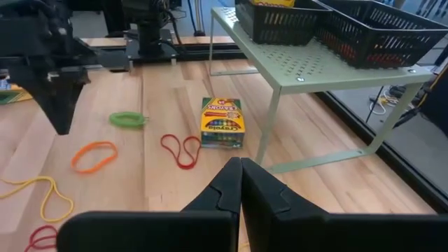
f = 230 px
> which is deeper the surface at column 421, row 130 or the surface at column 316, row 59
The surface at column 421, row 130.
> How far does the camera sit from the pale green shelf at column 307, row 67?
11.2 inches.
> Is it the surface at column 41, row 126 or the surface at column 41, row 72 that's closer to the camera?
The surface at column 41, row 72.
> How far off is the surface at column 64, row 152 from whoever took this picture?
13.5 inches.
> please estimate depth for the surface at column 435, row 126
75.9 inches.
> What's the distance to the surface at column 21, row 18 from the camera position?
8.0 inches.
